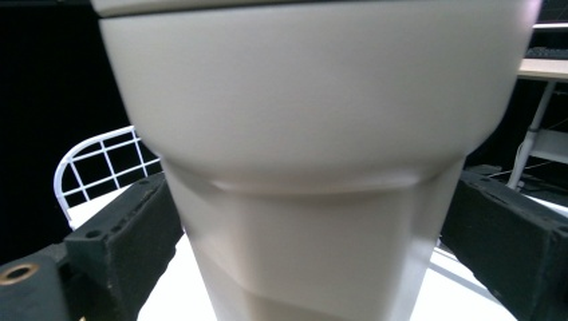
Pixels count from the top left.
depth to the point at column 383, row 258: 0.061 m
true distance the point at column 219, row 281 to the point at column 383, row 258: 0.040 m
the point at column 339, row 266 depth estimate: 0.060 m
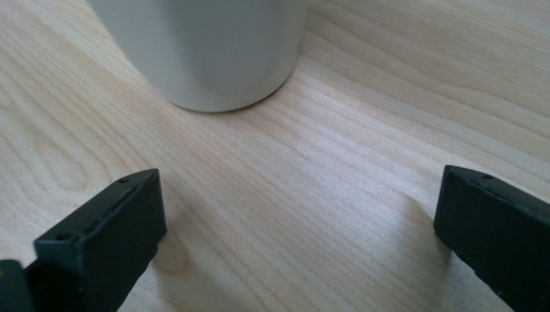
depth to the point at column 117, row 69: 0.128 m
true distance the point at column 117, row 69 to the point at column 114, row 117: 0.027 m
the point at column 114, row 117 depth estimate: 0.116 m
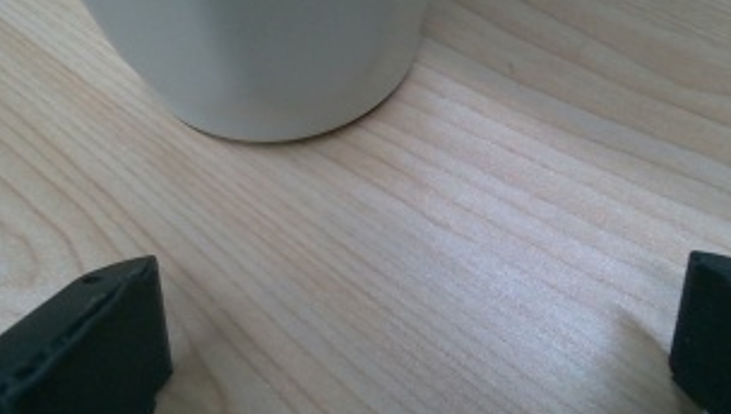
depth to the point at column 203, row 208: 0.111 m
true distance the point at column 597, row 27 to the point at column 573, row 393: 0.095 m
the point at column 337, row 268 depth estimate: 0.104 m
